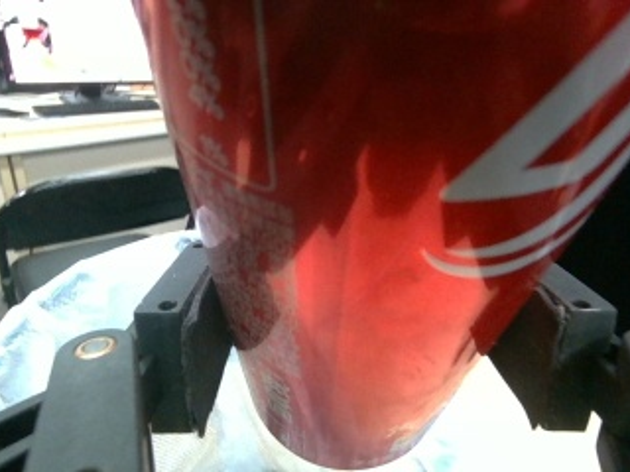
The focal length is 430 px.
(1) How much depth separates the spot at pixel (56, 341) from the spot at pixel (150, 254), in m? Digits only.
Solution: 0.063
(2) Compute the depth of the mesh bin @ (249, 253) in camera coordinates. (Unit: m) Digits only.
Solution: not found
(3) If you measured from the camera, how much farther would the spot at pixel (2, 130) be than the spot at pixel (440, 341), in m? Digits only.
Solution: 1.129
